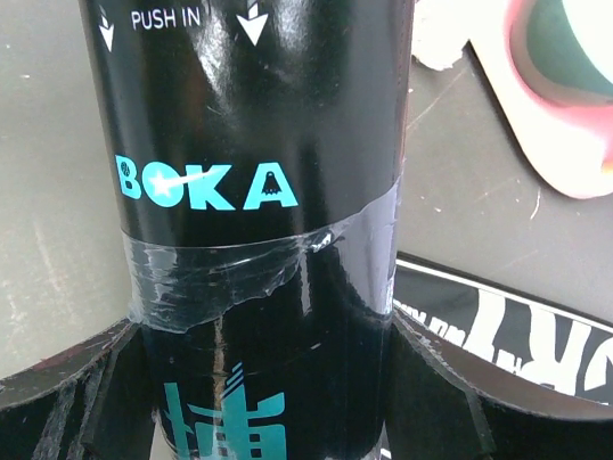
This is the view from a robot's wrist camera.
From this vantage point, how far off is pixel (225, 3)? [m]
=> The camera sees pixel (225, 3) at a depth of 0.063 meters.
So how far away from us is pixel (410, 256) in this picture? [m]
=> Pixel (410, 256) appears at a camera distance of 0.367 meters.
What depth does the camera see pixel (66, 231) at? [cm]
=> Pixel (66, 231) sits 26.5 centimeters from the camera.
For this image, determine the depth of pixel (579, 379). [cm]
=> Pixel (579, 379) lies at roughly 41.6 centimeters from the camera.
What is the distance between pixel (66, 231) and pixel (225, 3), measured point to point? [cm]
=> From pixel (66, 231) to pixel (225, 3) it is 24.5 centimeters.
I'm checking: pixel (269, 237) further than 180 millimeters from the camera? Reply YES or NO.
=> NO
